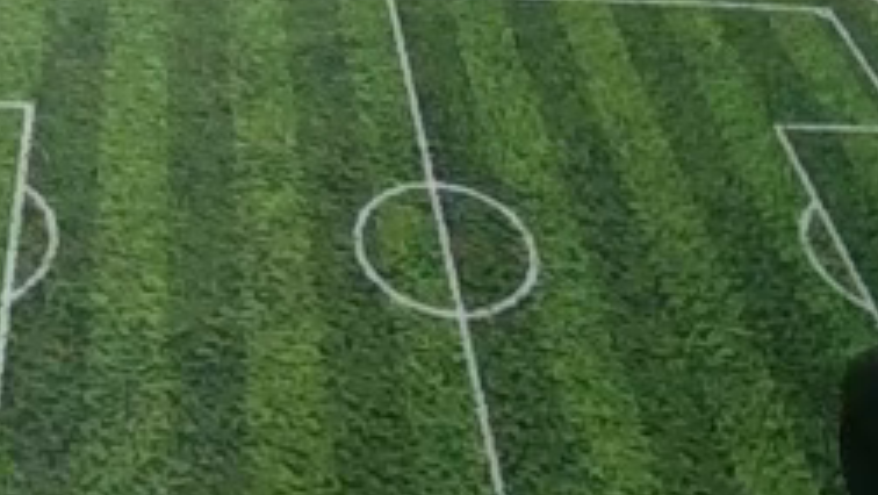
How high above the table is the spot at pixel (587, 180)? About 0.0 cm
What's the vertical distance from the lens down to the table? About 16.1 cm
